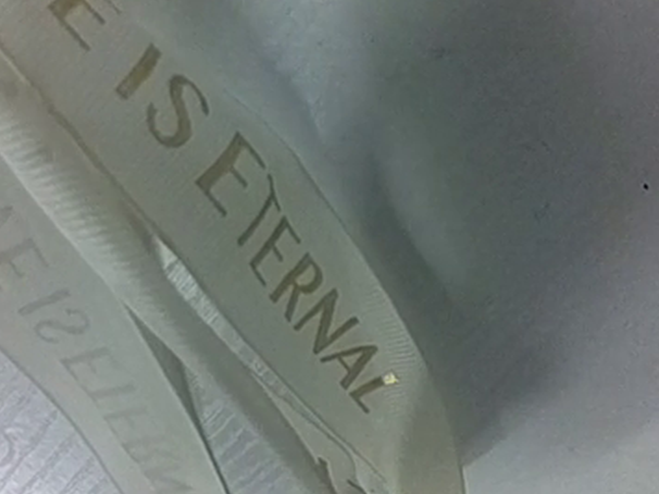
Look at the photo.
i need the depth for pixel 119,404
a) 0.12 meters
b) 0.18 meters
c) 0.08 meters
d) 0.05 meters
a

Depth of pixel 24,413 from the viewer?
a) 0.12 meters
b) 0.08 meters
a

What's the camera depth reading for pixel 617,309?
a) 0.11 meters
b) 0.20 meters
a

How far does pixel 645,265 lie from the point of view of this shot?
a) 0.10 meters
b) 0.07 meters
a

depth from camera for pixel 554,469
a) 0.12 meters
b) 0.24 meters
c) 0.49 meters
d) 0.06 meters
a

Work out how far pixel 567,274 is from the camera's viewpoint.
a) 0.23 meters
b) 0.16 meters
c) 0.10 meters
c

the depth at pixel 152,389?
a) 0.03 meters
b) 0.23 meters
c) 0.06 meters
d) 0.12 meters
d

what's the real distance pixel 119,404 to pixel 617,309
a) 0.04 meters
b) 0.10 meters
b

